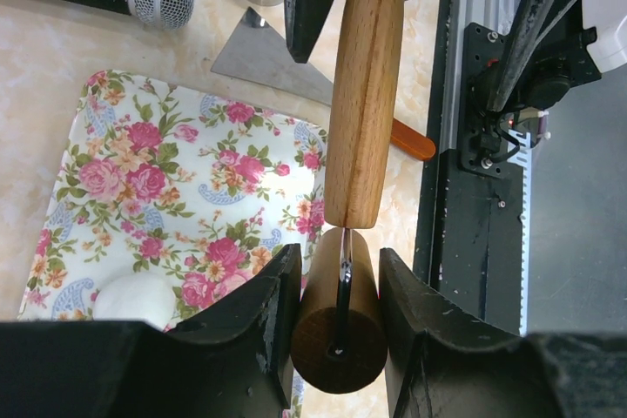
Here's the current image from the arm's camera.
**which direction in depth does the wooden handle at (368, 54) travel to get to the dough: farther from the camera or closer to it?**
Farther

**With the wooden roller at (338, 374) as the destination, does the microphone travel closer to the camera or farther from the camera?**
Closer

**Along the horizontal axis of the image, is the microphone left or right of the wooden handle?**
Left

